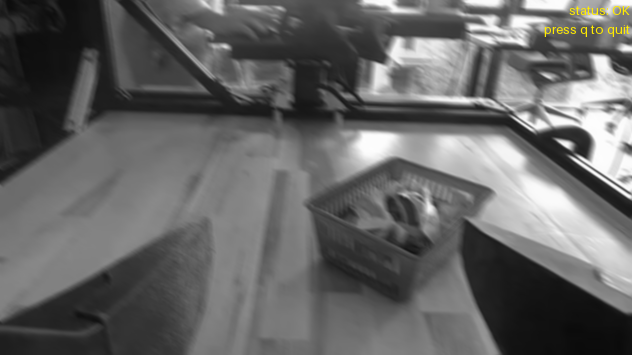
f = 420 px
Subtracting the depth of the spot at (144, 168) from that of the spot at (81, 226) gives -4.9 inches.
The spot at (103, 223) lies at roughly 16.3 inches from the camera.
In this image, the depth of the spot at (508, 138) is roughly 27.6 inches.
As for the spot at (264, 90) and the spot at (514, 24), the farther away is the spot at (514, 24).
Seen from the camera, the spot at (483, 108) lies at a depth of 31.6 inches.
